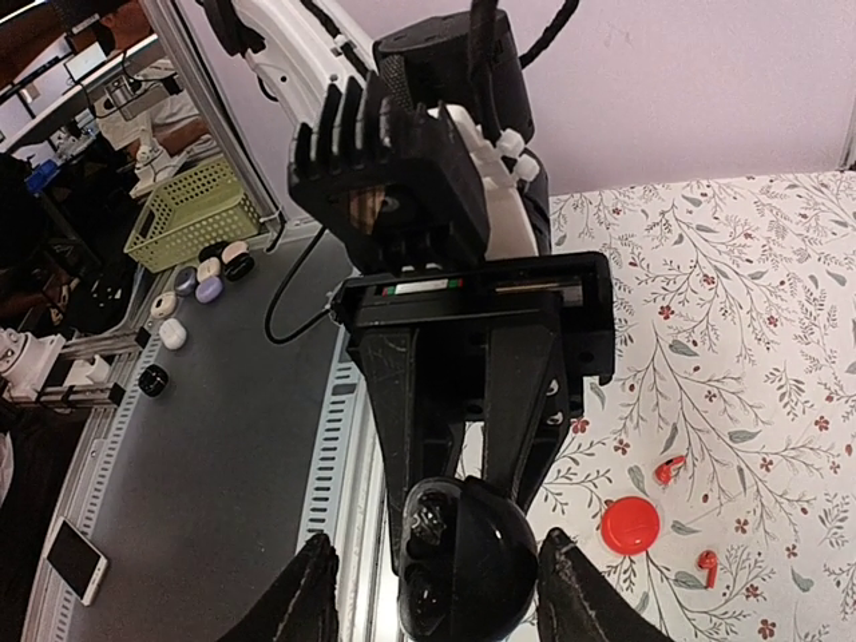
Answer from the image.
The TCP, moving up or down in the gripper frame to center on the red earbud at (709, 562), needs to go 207 millimeters down.
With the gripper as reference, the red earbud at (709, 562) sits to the right.
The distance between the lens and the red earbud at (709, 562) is 279 millimeters.
